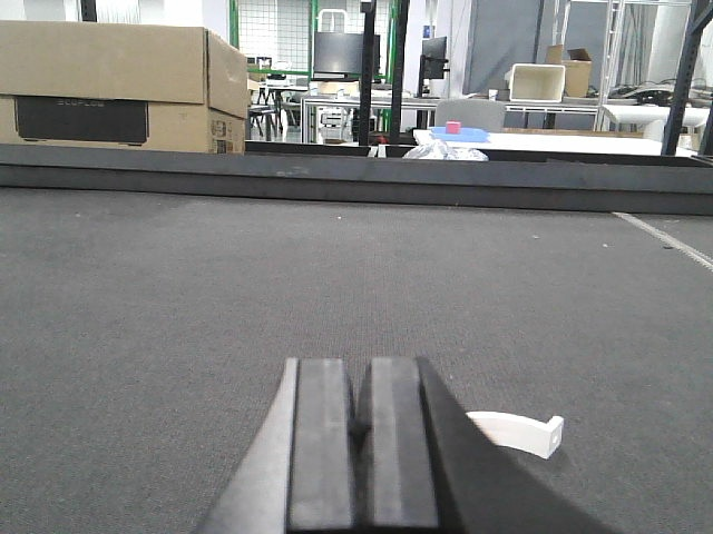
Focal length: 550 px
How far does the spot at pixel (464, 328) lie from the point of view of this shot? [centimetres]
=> ~53.2 centimetres
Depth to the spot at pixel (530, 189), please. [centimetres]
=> ~96.6 centimetres
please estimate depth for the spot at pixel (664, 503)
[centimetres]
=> ~31.9 centimetres
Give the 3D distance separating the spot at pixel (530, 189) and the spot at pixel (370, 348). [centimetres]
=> ~59.1 centimetres
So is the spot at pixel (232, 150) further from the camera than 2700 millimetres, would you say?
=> nope
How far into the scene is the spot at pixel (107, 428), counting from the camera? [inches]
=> ~14.4 inches
